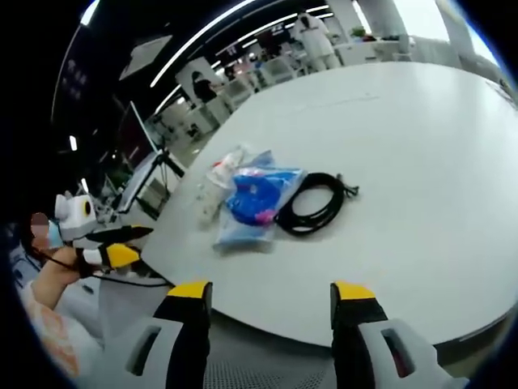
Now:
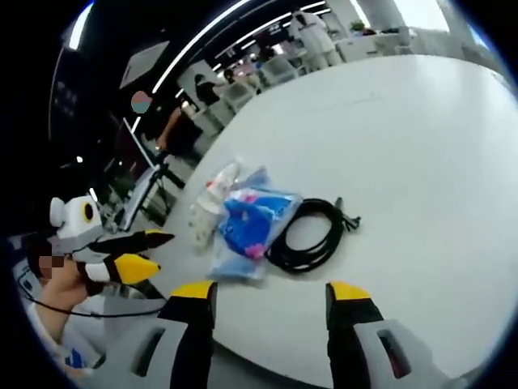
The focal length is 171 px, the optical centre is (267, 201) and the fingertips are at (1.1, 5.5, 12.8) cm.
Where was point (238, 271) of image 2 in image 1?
[247, 236]
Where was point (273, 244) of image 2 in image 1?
[280, 211]
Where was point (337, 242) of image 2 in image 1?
[338, 208]
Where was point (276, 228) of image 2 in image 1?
[284, 196]
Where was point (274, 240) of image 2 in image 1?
[282, 207]
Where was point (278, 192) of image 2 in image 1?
[284, 169]
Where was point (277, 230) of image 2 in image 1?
[285, 198]
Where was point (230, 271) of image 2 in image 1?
[238, 238]
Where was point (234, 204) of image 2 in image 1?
[242, 179]
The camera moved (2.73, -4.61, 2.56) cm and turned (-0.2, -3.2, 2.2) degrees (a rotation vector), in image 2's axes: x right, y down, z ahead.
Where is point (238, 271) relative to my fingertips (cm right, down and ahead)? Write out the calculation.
In image 1: (247, 236)
Lens distortion: too large to triangulate
Depth ≈ 22.7 cm
Right of the camera ≈ -4.2 cm
Down from the camera ≈ 9.9 cm
Offset = (right, down, depth) - fingertips = (-4.2, 9.9, 22.7) - (1.1, 5.5, 12.8) = (-5.3, 4.4, 9.9) cm
Would the fingertips close on that exact spot? no
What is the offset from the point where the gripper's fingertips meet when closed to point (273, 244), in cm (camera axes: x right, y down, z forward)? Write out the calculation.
In image 1: (280, 211)
Lens distortion: small
Without the rotation = (280, 211) rotated by (0.2, 3.2, -2.2) degrees = (290, 210)
Parallax in y = 210 - 244 = -34 px
Pixels from centre = 210 - 201 = 9 px
Depth = (focal length · move down - pixels from centre · move ahead) / parallax = (171 · (-4.61) - 9 · 2.56) / (-34) = (-788.31 - 23.04) / (-34) = -811.35 / (-34) = 23.9 cm
Right of the camera = (x - centre x) · depth / focal length = (273 - 267) · 23.9 / 171 = 0.8 cm
Down from the camera = (y - centre y) · depth / focal length = (244 - 201) · 23.9 / 171 = 6.0 cm
Offset = (right, down, depth) - fingertips = (0.8, 6.0, 23.9) - (1.1, 5.5, 12.8) = (-0.3, 0.5, 11.1) cm
Would the fingertips close on that exact spot? no
